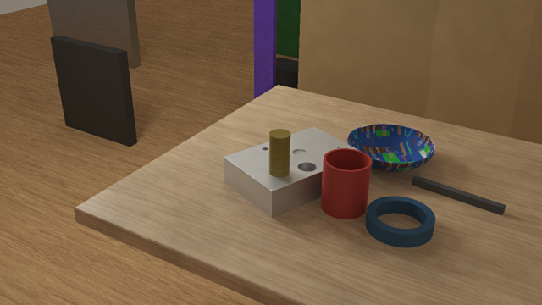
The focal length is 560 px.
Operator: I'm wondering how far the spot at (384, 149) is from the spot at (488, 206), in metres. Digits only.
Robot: 0.24
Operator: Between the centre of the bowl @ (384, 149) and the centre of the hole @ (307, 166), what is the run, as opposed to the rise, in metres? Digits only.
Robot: 0.20
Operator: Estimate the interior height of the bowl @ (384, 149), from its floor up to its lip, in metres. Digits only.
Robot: 0.04
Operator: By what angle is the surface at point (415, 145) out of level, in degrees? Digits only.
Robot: 43
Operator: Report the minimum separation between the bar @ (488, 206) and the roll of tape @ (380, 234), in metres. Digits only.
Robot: 0.08
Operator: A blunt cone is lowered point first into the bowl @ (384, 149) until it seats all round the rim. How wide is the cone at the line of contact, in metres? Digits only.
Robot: 0.15
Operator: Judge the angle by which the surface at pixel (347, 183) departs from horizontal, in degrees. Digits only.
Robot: 90
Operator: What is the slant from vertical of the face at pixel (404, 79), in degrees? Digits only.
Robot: 0
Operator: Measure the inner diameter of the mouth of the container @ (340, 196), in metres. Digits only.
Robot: 0.07
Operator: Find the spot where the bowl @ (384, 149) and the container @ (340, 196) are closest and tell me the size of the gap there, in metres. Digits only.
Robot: 0.07
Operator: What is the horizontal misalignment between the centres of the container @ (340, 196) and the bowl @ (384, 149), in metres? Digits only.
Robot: 0.18
